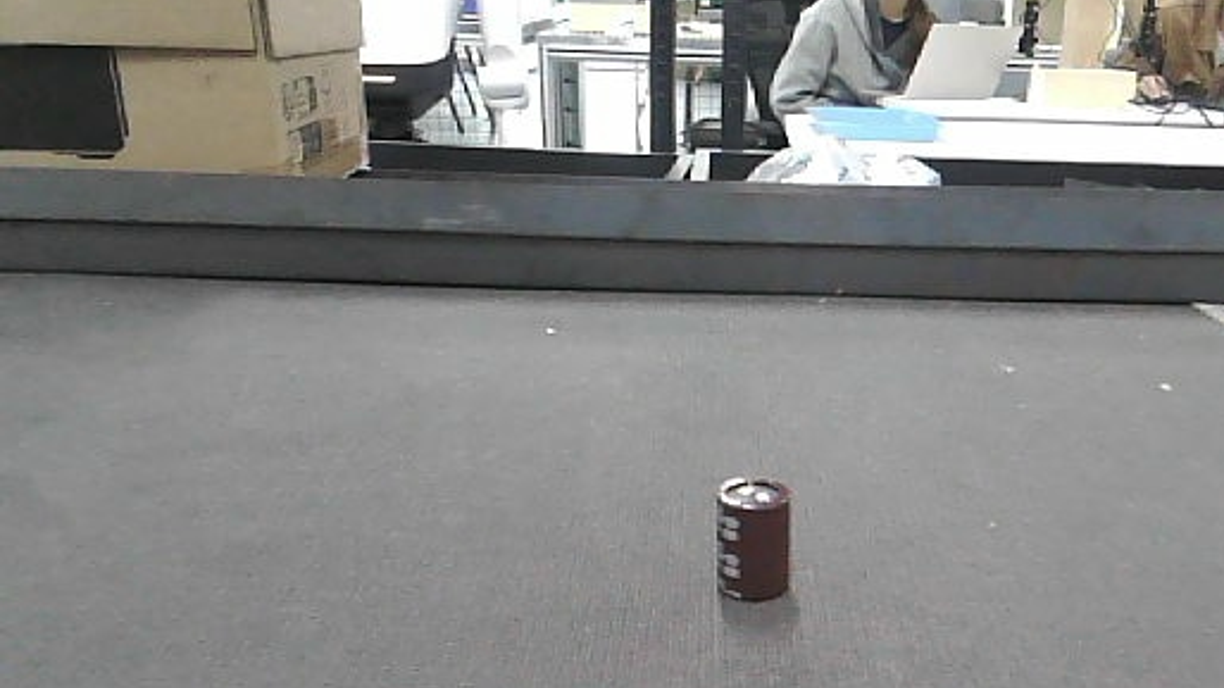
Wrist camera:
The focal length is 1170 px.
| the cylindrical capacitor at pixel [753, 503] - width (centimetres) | 3 |
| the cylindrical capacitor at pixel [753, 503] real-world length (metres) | 0.05 |
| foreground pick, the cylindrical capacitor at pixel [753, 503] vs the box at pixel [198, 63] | cylindrical capacitor |
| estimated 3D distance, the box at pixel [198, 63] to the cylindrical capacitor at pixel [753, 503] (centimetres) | 65 |
